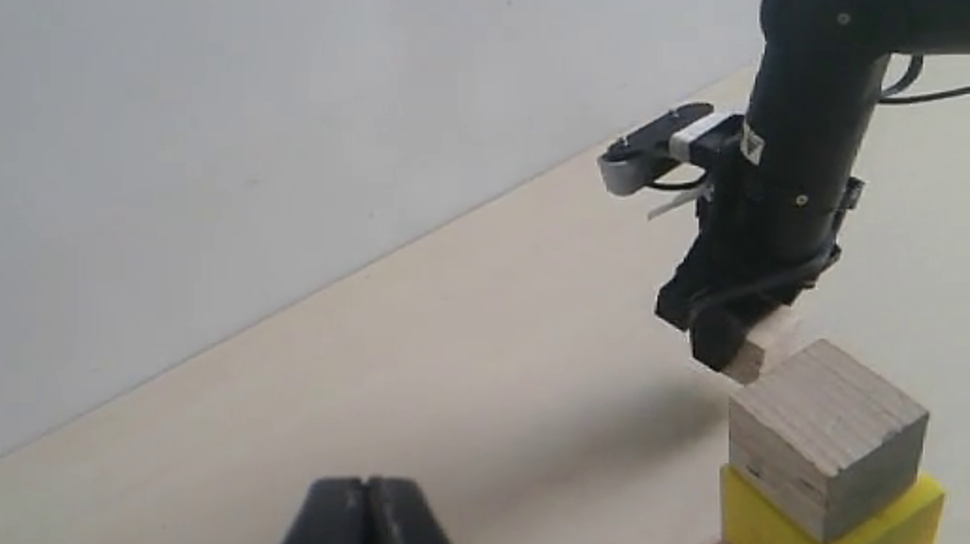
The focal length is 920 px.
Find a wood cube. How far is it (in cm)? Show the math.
Position in the image: (825, 435)
Endpoints: (764, 377), (895, 498)
Apparent size = sqrt((895 - 764)^2 + (498 - 377)^2) = 178 px
Actual size ≈ 6.7 cm
Depth = focal length * actual size / apparent size = 920 * 6.7 / 178 = 34.6 cm
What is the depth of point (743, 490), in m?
0.40
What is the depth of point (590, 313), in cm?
67.8
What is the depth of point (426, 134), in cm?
73.7
